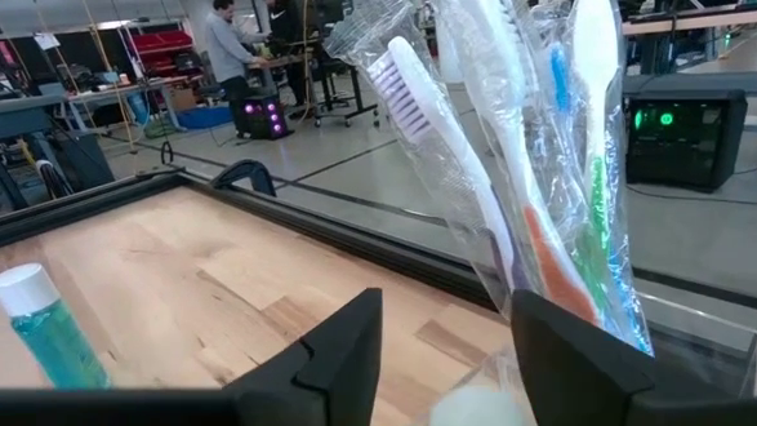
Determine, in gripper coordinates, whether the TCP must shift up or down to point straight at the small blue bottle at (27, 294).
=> down
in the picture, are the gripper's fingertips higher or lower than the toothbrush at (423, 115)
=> Lower.
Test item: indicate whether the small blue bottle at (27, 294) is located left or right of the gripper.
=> left
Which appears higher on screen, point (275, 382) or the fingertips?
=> The fingertips.
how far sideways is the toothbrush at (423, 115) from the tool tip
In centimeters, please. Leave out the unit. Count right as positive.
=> -0.6
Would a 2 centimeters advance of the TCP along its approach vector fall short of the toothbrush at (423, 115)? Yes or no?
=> Yes.
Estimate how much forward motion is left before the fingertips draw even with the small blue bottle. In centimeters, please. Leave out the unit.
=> 9.7
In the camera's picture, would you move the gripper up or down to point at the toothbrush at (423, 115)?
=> up
